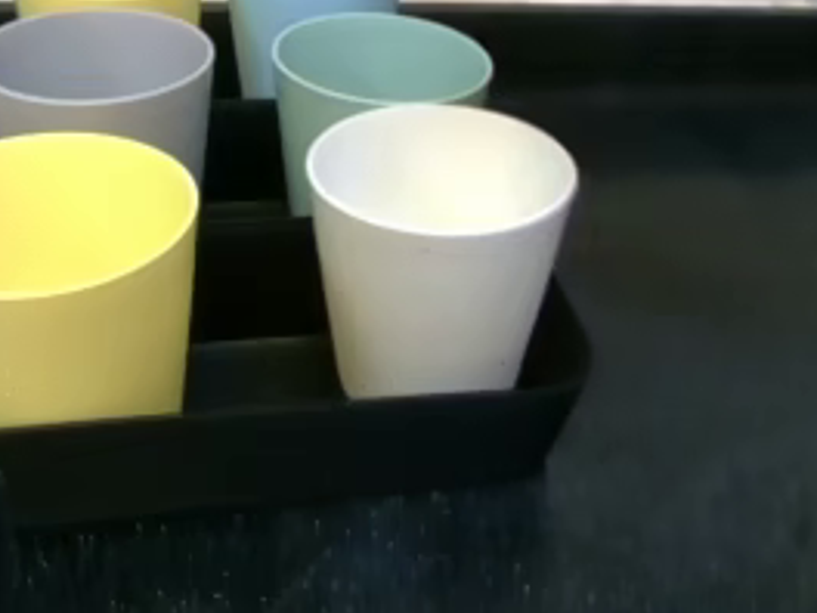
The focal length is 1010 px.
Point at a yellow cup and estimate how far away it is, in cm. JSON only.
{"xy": [38, 230], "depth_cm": 28.1}
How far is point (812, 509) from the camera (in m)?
0.302
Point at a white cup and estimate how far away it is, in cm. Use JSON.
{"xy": [444, 184], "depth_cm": 31.6}
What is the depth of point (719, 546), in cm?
28.7
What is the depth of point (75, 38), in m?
0.363
